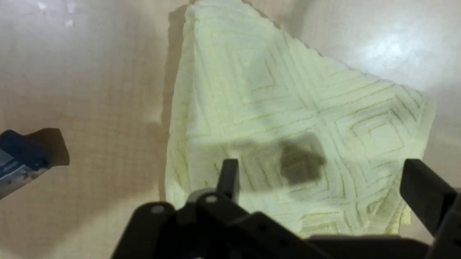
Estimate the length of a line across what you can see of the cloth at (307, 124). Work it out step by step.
Real span ~ 21.8 cm
Edge pixels: (174, 93), (423, 151)
Apparent span = sqrt((423 - 174)**2 + (151 - 93)**2) = 256 px
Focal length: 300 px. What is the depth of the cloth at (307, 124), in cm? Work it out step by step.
Depth = focal length * real span / apparent span = 300 * 21.8 / 256 = 25.5 cm
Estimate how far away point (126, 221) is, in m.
0.296
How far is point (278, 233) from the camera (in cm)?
8.9
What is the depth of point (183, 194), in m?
0.263
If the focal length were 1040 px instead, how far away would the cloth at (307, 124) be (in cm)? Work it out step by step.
Depth = focal length * real span / apparent span = 1040 * 21.8 / 256 = 88.6 cm
